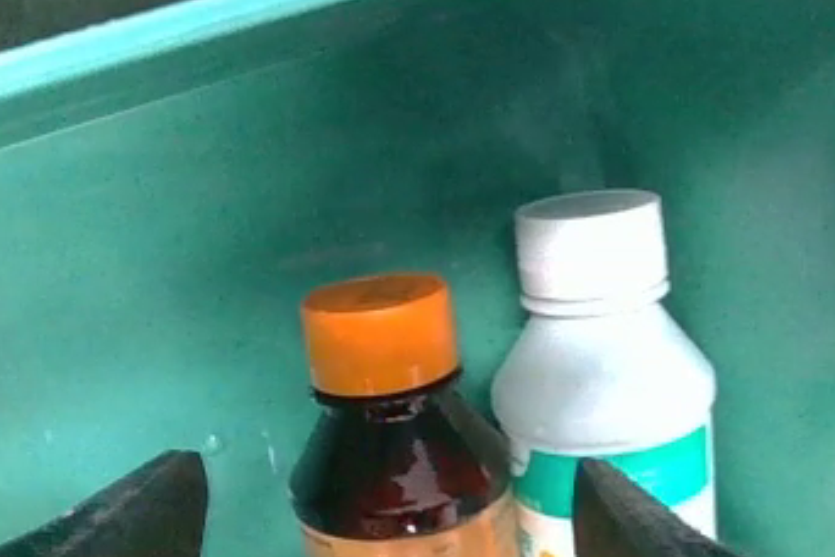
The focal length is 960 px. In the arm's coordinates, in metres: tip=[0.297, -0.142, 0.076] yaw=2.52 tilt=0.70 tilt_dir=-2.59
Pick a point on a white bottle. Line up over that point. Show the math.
White bottle: at (604, 377)
Going straight down, the gripper lands at: (386, 432)
Gap right in the picture ≈ 0.042 m
Gap up in the picture ≈ 0.008 m
Picture right, in the arm's axes = (cos(yaw), sin(yaw)) = (cos(2.52), sin(2.52)) = (-0.813, 0.582)
Picture up, in the arm's axes = (-sin(yaw), cos(yaw)) = (-0.582, -0.813)
Move = gap right · picture right + gap up · picture up = 0.042 · (-0.813, 0.582) + 0.008 · (-0.582, -0.813) = (-0.039, 0.018) m
Target = tip + move = (0.297, -0.142) + (-0.039, 0.018) = (0.258, -0.124) m
Length of the move = √((-0.039)² + 0.018²) = 0.043 m
Lined up to begin with (within 0.02 m)? 0.043 ≥ 0.02, so no
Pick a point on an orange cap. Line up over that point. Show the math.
Orange cap: at (382, 333)
Going straight down, the gripper lands at: (386, 432)
Gap right in the picture ≈ -0.001 m
Gap up in the picture ≈ 0.019 m
Picture right, in the arm's axes = (cos(yaw), sin(yaw)) = (cos(2.52), sin(2.52)) = (-0.813, 0.582)
Picture up, in the arm's axes = (-sin(yaw), cos(yaw)) = (-0.582, -0.813)
Move = gap right · picture right + gap up · picture up = -0.001 · (-0.813, 0.582) + 0.019 · (-0.582, -0.813) = (-0.010, -0.016) m
Target = tip + move = (0.297, -0.142) + (-0.010, -0.016) = (0.287, -0.158) m
Length of the move = √((-0.010)² + (-0.016)²) = 0.019 m
Lined up to begin with (within 0.02 m)? 0.019 < 0.02, so yes
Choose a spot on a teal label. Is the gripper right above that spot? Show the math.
Teal label: at (675, 470)
Going straight down, the gripper lands at: (386, 432)
Gap right in the picture ≈ 0.056 m
Gap up in the picture ≈ -0.011 m
Picture right, in the arm's axes = (cos(yaw), sin(yaw)) = (cos(2.52), sin(2.52)) = (-0.813, 0.582)
Picture up, in the arm's axes = (-sin(yaw), cos(yaw)) = (-0.582, -0.813)
Move = gap right · picture right + gap up · picture up = 0.056 · (-0.813, 0.582) + (-0.011) · (-0.582, -0.813) = (-0.039, 0.042) m
Target = tip + move = (0.297, -0.142) + (-0.039, 0.042) = (0.258, -0.100) m
Length of the move = √((-0.039)² + 0.042²) = 0.057 m
Lined up (within 0.02 m)? 0.057 ≥ 0.02, so no
